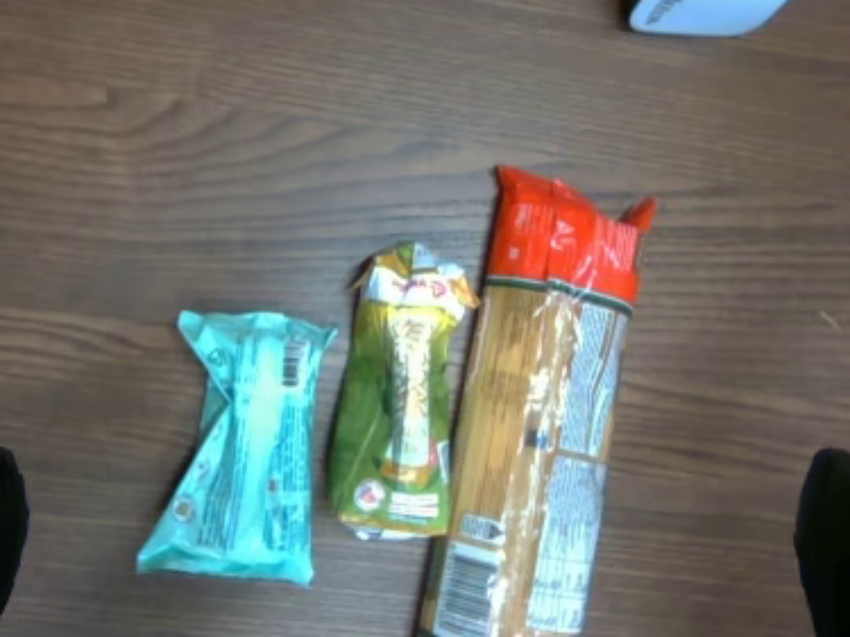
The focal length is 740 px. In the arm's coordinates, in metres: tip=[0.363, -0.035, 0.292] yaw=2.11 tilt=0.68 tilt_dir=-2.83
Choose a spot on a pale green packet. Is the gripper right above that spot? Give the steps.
Pale green packet: at (232, 531)
Going straight down, the gripper lands at: (292, 412)
Offset right in the image ~ -0.026 m
Offset up in the image ~ -0.053 m
Image right, in the arm's axes = (cos(yaw), sin(yaw)) = (cos(2.11), sin(2.11)) = (-0.513, 0.858)
Image up, in the arm's axes = (-sin(yaw), cos(yaw)) = (-0.858, -0.513)
Move = offset right * image right + offset up * image up = -0.026 * (-0.513, 0.858) + (-0.053) * (-0.858, -0.513) = (0.059, 0.005) m
Target = tip + move = (0.363, -0.035) + (0.059, 0.005) = (0.422, -0.030) m
Distance to move = sqrt(0.059**2 + 0.005**2) = 0.059 m
Lined up (within 0.02 m)? 0.059 >= 0.02, so no
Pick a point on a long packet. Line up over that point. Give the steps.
Long packet: at (511, 576)
Going straight down, the gripper lands at: (292, 412)
Offset right in the image ~ 0.105 m
Offset up in the image ~ -0.076 m
Image right, in the arm's axes = (cos(yaw), sin(yaw)) = (cos(2.11), sin(2.11)) = (-0.513, 0.858)
Image up, in the arm's axes = (-sin(yaw), cos(yaw)) = (-0.858, -0.513)
Move = offset right * image right + offset up * image up = 0.105 * (-0.513, 0.858) + (-0.076) * (-0.858, -0.513) = (0.011, 0.129) m
Target = tip + move = (0.363, -0.035) + (0.011, 0.129) = (0.374, 0.094) m
Distance to move = sqrt(0.011**2 + 0.129**2) = 0.129 m
Already lined up (within 0.02 m)? 0.129 >= 0.02, so no
